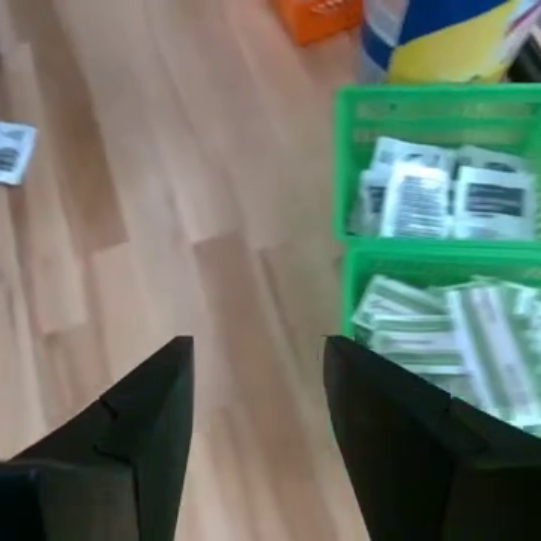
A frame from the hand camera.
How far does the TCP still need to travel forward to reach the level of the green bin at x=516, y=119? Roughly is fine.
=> 25 cm
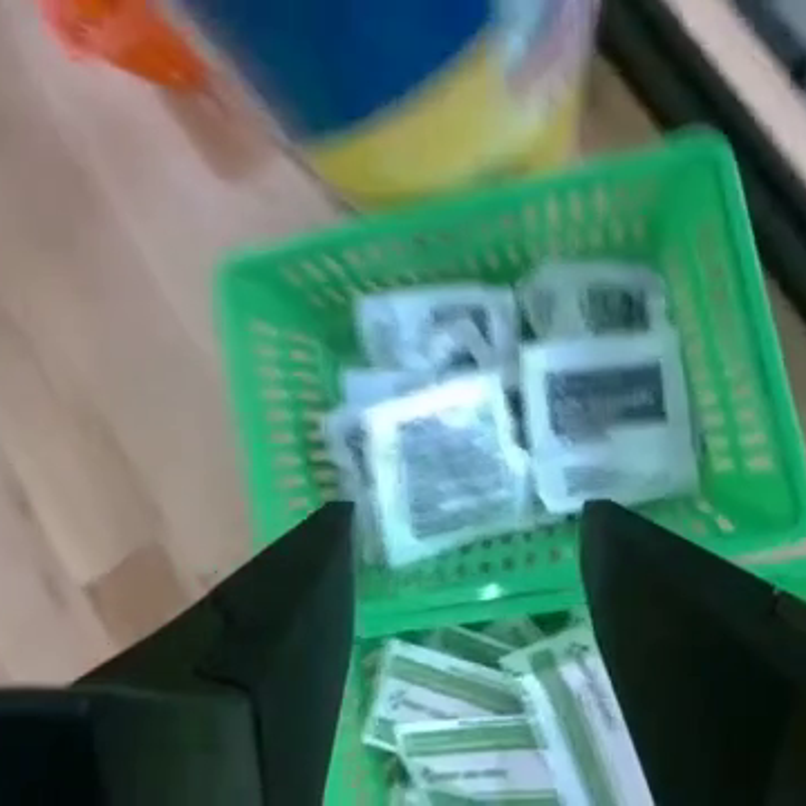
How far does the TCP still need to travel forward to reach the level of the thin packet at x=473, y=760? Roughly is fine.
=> 7 cm
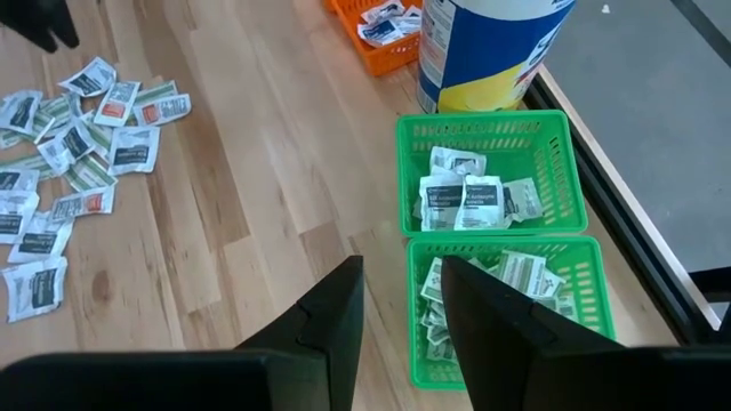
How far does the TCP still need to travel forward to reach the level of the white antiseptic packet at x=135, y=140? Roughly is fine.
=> 30 cm
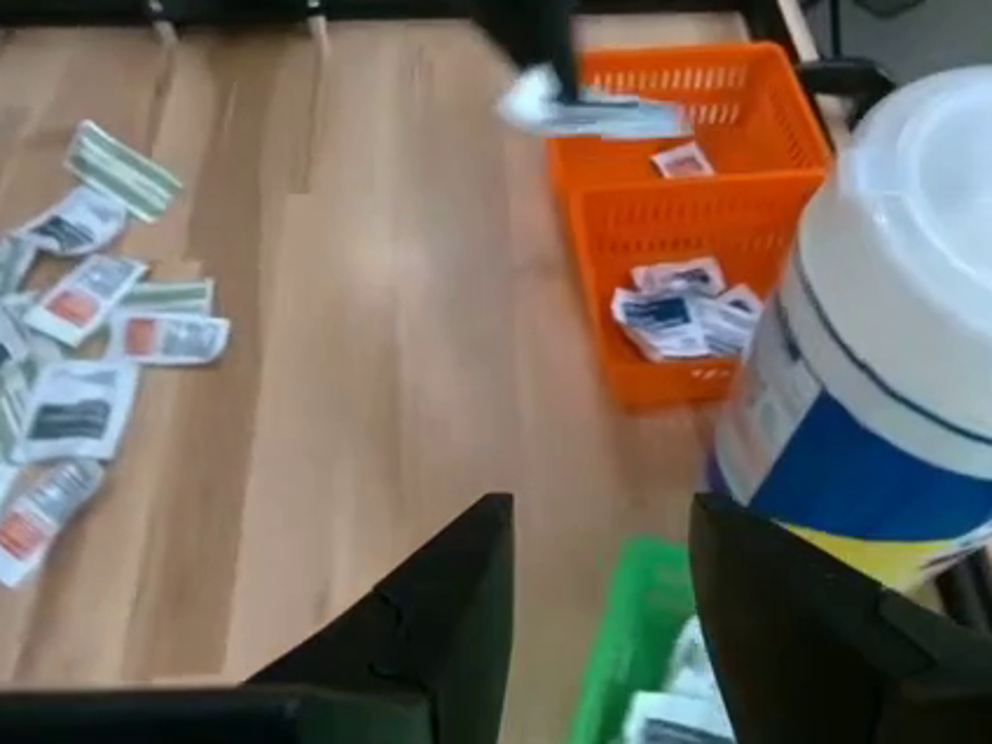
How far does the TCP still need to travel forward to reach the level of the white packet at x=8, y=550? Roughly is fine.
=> 20 cm
